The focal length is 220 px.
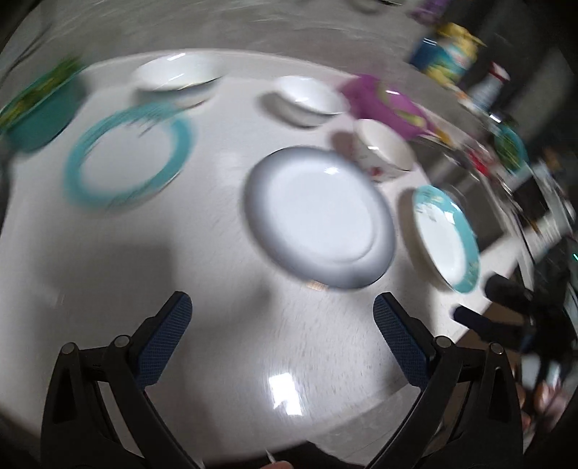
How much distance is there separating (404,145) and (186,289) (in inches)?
19.74

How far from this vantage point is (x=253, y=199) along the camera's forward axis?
325 millimetres

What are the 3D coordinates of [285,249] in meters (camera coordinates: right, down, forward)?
(0.002, 0.021, 0.306)

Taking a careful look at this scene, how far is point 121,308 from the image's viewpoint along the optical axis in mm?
213

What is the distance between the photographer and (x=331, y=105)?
43.8cm

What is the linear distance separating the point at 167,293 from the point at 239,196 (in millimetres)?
183

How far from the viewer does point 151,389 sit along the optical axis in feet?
0.590

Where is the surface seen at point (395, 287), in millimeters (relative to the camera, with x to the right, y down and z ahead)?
(199, 94, 350)

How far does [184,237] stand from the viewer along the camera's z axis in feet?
0.939

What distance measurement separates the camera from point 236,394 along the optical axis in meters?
0.213

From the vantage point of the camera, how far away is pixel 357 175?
397 millimetres

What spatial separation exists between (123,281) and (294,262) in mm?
238

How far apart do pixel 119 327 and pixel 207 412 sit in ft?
0.497

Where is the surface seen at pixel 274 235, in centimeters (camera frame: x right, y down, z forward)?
(-1.4, 0.2, 31.2)

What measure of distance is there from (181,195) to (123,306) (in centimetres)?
18.6

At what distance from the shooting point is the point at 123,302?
218 millimetres

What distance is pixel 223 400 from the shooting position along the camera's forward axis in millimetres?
204
